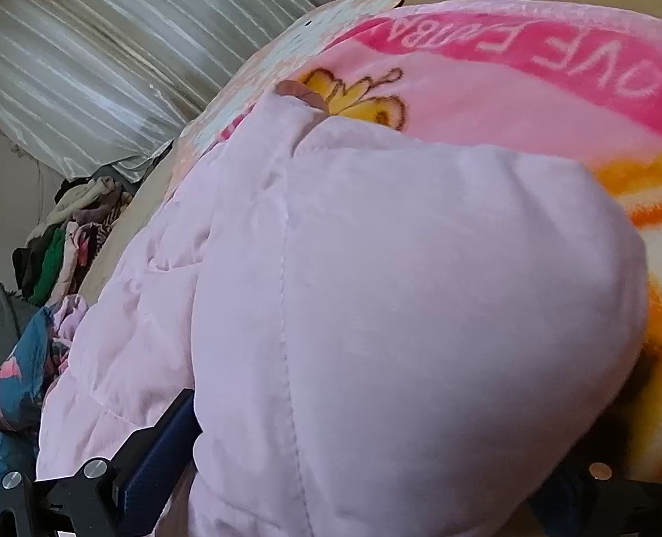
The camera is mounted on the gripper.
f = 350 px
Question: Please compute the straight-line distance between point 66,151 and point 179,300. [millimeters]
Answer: around 2697 mm

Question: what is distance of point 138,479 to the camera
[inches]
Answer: around 2.5 in

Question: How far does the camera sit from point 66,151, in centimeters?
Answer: around 187.5 cm

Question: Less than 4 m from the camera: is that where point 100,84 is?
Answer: yes

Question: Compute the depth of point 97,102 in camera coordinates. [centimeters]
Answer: around 183.5 cm

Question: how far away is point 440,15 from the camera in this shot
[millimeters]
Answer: around 278 mm

